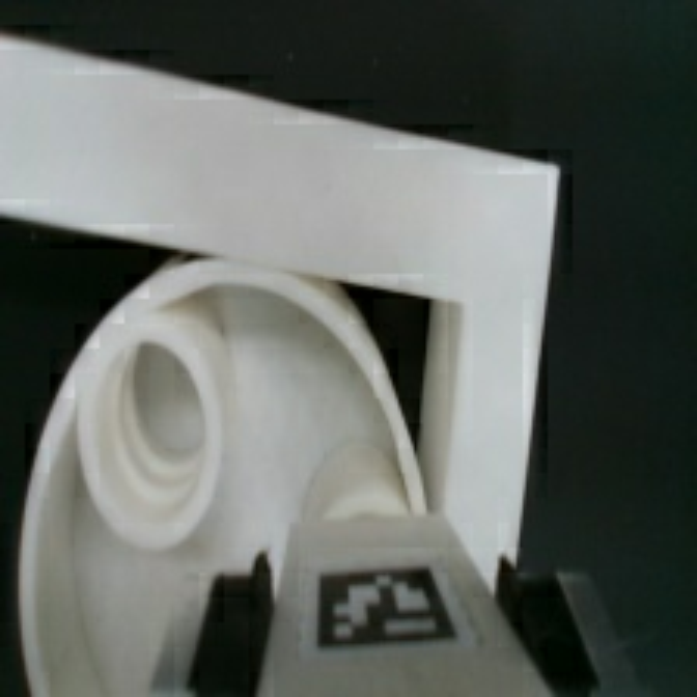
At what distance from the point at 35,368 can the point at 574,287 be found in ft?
0.519

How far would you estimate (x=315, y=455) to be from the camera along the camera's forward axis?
139 mm

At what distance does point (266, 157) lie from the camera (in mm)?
109

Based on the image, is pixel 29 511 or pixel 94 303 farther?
pixel 94 303

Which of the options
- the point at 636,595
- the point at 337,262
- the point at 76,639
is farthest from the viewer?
the point at 636,595

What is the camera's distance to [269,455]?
14.0cm

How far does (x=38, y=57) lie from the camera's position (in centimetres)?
10.1

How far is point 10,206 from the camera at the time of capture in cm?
10.5

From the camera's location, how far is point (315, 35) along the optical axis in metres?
0.134

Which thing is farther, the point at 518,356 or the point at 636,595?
the point at 636,595

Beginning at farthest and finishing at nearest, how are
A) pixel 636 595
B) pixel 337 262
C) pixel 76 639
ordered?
pixel 636 595
pixel 76 639
pixel 337 262

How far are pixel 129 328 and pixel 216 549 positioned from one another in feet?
0.157

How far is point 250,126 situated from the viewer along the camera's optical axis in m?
0.107

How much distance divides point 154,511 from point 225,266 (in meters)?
0.044

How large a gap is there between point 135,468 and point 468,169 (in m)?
0.094

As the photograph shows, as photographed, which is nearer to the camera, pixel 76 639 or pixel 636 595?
pixel 76 639

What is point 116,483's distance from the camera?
0.405 feet

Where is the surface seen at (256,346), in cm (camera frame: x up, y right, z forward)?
(-0.1, -2.7, 13.5)

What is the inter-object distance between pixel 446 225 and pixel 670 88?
82 mm

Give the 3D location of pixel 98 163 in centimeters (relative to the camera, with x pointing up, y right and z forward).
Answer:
(2.2, -5.5, 10.6)

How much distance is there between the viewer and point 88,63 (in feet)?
0.337

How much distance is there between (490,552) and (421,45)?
3.12 inches

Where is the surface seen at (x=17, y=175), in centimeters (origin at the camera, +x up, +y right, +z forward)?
(2.0, -7.1, 10.4)
